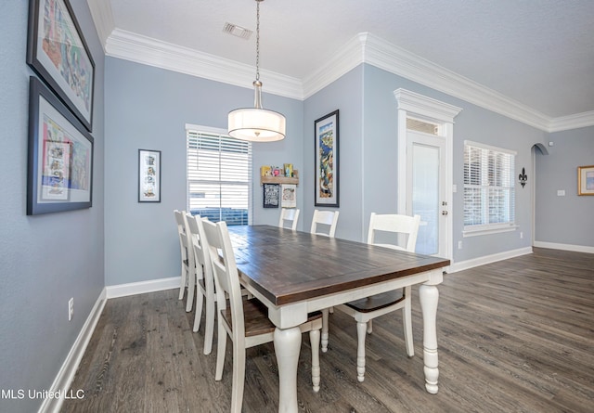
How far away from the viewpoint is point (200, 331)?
210 centimetres

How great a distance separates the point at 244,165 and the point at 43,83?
7.86 ft

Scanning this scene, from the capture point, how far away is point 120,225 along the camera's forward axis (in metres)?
2.88

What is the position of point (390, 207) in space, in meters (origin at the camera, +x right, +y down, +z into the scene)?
(1.16, 0.01, 3.22)

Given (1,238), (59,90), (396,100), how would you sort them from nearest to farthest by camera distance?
1. (1,238)
2. (59,90)
3. (396,100)

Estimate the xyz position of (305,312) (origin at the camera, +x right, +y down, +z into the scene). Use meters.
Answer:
(0.03, 0.41, 1.01)

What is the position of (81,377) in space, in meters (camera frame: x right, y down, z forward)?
(-1.29, 1.02, 1.55)

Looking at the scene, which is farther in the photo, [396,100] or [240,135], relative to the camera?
[396,100]

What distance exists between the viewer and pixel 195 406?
4.37 ft

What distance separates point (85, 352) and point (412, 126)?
4071 mm

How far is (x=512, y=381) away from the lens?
151cm

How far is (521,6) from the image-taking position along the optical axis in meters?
2.40

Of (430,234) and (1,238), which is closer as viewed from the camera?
(1,238)

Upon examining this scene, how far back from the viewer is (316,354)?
1412 mm

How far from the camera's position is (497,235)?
4.61m

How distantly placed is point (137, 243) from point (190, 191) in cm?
84

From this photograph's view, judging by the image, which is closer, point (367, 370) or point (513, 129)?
point (367, 370)

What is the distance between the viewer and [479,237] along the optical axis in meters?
4.30

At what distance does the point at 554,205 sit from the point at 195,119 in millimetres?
7556

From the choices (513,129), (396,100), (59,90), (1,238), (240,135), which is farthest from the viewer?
(513,129)

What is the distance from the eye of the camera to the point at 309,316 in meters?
1.39

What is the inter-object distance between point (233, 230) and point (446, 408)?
2204 millimetres

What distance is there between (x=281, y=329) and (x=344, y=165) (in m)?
2.58
